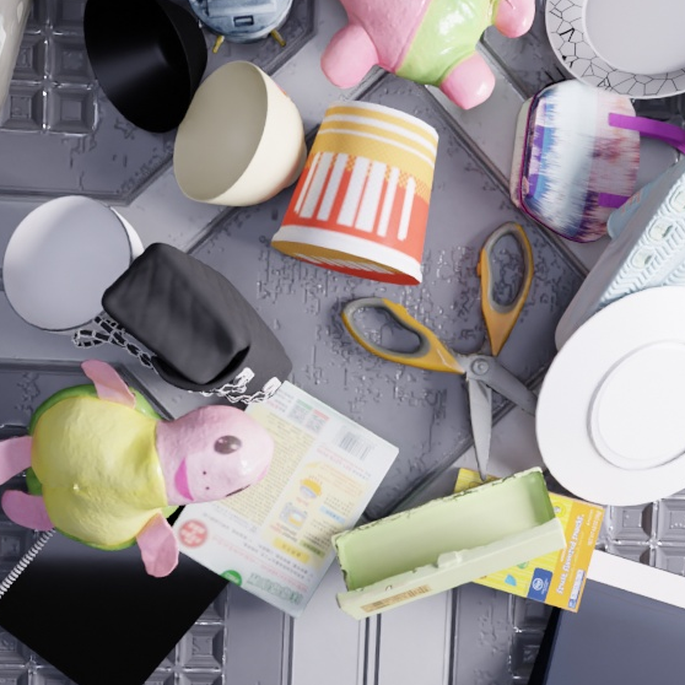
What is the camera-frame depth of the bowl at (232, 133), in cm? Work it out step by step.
Opposite edges: (239, 60), (239, 206)
Real size across the line of sight ≈ 11.9 cm
Apparent size = 206 - 60 = 146 px
Focal length ≈ 1130 px
Distance from the camera = focal length * real size / apparent size = 1130 * 11.9 / 146 = 92.1 cm
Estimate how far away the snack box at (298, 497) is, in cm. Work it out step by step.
Opposite edges: (334, 409), (230, 582)
Real size across the line of sight ≈ 17.2 cm
Apparent size = sqrt((334 - 230)^2 + (582 - 409)^2) = 202 px
Distance from the camera = focal length * real size / apparent size = 1130 * 17.2 / 202 = 96.2 cm
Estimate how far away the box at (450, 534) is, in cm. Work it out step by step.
Opposite edges: (337, 596), (558, 521)
Real size across the line of sight ≈ 19.1 cm
Apparent size = sqrt((558 - 337)^2 + (596 - 521)^2) = 233 px
Distance from the camera = focal length * real size / apparent size = 1130 * 19.1 / 233 = 92.6 cm
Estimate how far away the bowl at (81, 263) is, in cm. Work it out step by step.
Opposite edges: (104, 203), (25, 321)
Real size across the line of sight ≈ 11.6 cm
Apparent size = sqrt((104 - 25)^2 + (321 - 203)^2) = 142 px
Distance from the camera = focal length * real size / apparent size = 1130 * 11.6 / 142 = 92.3 cm
